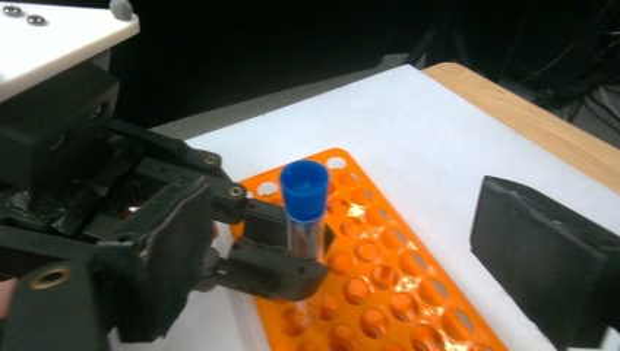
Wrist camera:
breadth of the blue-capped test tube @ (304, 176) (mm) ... 13
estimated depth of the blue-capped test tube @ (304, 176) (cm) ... 11
